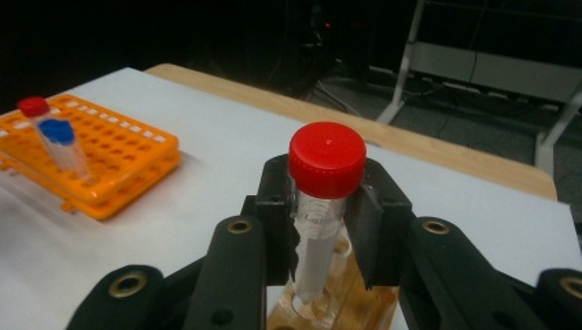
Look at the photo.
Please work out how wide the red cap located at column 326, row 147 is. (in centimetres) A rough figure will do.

Approximately 2 cm.

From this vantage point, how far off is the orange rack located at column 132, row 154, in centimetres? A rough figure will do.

Looks like 34 cm.

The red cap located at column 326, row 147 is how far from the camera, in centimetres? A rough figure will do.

Maybe 8 cm.

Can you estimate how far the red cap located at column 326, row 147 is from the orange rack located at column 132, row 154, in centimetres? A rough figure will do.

About 33 cm apart.

